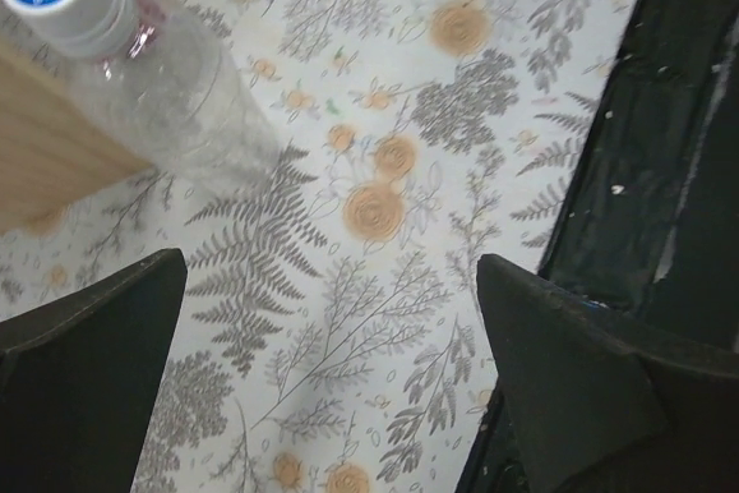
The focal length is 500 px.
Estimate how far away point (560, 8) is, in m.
0.356
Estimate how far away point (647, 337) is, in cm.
8.3
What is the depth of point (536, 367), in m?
0.109
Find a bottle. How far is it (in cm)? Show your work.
Position in the image: (155, 78)
Endpoints: (96, 126), (181, 5)
Span in pixels = √((181 - 96)² + (126 - 5)²) = 148 px
Actual span ≈ 6.0 cm
Distance = focal length · actual span / span in pixels = 500 · 6.0 / 148 = 20.3 cm
